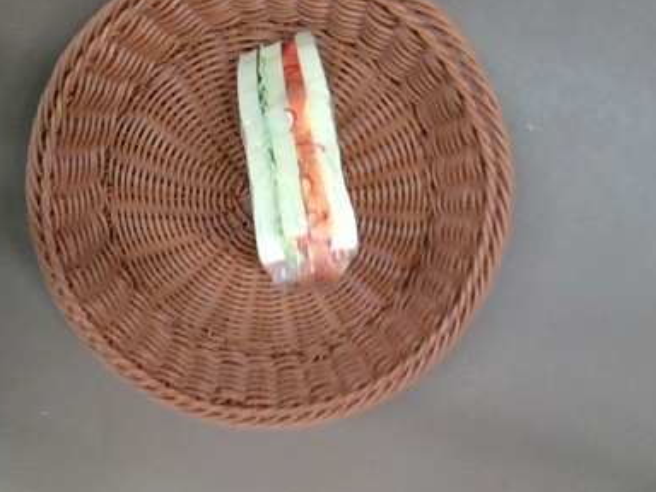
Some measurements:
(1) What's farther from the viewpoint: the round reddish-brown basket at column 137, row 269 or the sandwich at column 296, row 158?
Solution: The round reddish-brown basket, it's more distant.
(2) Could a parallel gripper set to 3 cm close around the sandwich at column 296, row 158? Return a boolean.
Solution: false
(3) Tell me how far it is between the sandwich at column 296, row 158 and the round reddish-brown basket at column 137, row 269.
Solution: Around 6.4 in, point to point.
